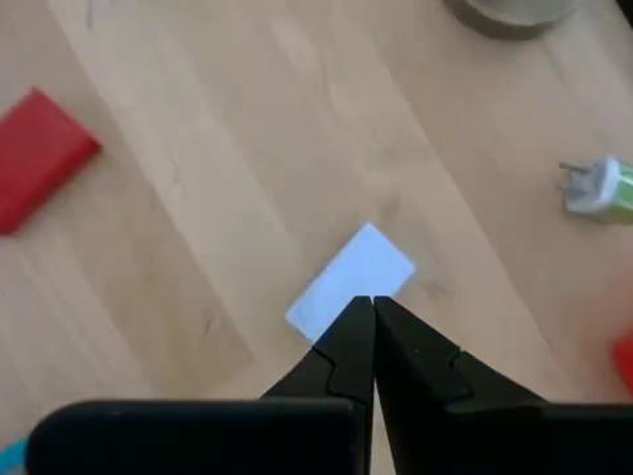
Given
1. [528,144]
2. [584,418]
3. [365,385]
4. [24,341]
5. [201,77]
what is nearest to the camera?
[584,418]

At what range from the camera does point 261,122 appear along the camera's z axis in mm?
228

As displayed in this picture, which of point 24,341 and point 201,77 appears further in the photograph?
point 201,77

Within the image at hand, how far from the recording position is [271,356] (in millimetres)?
214

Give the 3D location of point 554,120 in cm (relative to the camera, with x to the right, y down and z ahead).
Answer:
(14.4, -7.0, 25.3)

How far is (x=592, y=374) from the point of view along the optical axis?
0.236 meters

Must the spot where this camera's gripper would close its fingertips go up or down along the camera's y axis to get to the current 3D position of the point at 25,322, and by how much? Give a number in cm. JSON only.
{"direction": "down", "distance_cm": 2.0}

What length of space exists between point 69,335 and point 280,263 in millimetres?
105

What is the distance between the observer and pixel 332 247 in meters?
0.225

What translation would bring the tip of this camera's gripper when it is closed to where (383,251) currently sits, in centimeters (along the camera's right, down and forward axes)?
(2.1, -1.2, 11.3)

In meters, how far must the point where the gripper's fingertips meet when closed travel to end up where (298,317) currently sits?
0.111

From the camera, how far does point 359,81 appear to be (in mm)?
239

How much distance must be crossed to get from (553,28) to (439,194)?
0.133 meters

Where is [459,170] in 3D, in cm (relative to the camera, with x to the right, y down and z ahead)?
(8.1, -3.8, 24.0)

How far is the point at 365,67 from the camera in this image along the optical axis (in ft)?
0.788

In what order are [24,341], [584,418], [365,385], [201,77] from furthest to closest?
[201,77] → [24,341] → [365,385] → [584,418]

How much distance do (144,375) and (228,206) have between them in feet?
0.299

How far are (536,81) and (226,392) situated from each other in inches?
9.84

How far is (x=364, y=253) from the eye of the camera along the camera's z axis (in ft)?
0.726

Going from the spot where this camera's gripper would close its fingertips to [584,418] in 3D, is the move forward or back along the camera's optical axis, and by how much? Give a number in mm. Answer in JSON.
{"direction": "back", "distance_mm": 75}

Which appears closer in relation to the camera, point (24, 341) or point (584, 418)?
point (584, 418)

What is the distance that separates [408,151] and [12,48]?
0.683ft

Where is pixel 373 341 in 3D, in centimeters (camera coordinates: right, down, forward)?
(1.1, 1.9, 7.9)

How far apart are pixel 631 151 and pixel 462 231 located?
4.97 inches

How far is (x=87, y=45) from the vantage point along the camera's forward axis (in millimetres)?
221

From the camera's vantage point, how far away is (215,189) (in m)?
0.221

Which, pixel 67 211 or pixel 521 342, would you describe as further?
pixel 521 342
